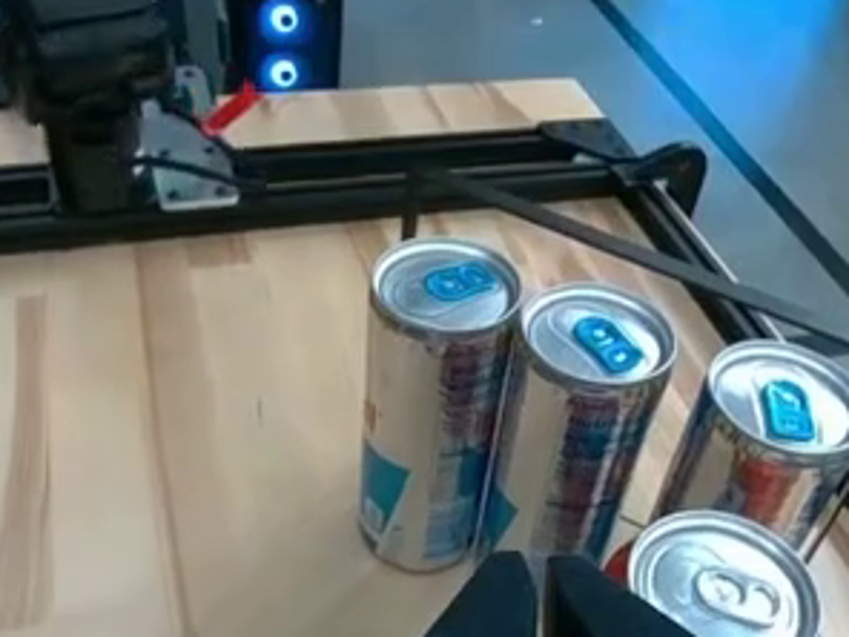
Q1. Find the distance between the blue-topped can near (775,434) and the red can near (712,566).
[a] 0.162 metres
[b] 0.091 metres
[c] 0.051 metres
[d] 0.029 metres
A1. c

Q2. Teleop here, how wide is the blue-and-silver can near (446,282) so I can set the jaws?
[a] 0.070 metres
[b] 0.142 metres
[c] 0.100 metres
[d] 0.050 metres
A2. d

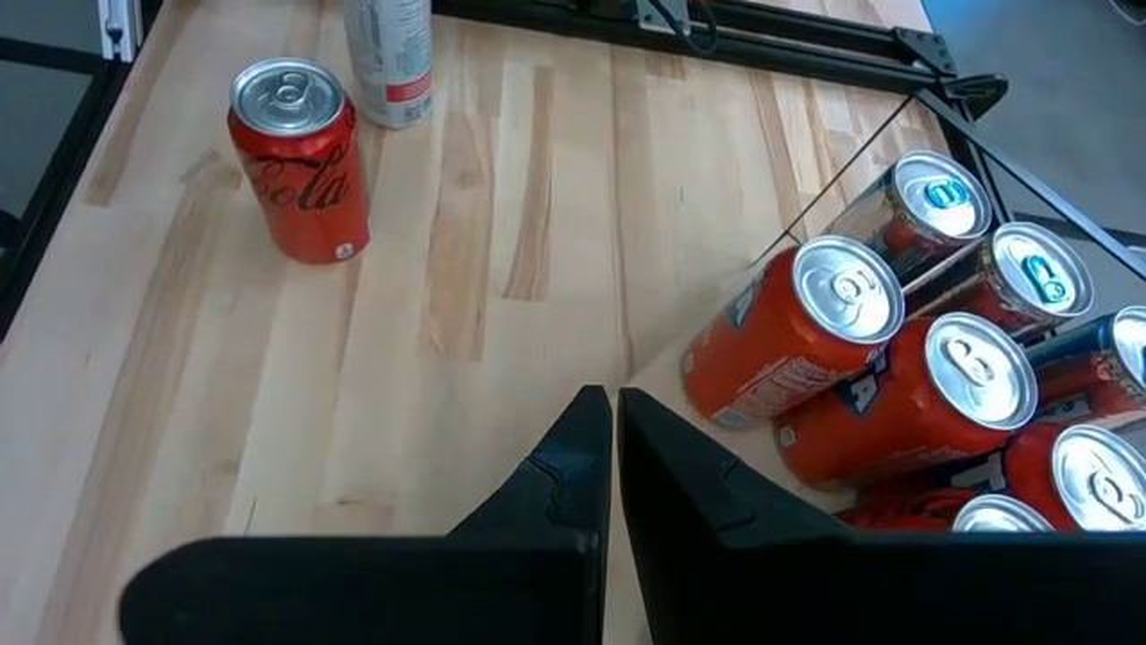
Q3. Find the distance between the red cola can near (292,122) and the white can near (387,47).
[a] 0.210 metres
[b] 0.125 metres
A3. b

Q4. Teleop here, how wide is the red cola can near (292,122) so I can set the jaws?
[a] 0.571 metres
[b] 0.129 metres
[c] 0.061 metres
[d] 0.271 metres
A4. c

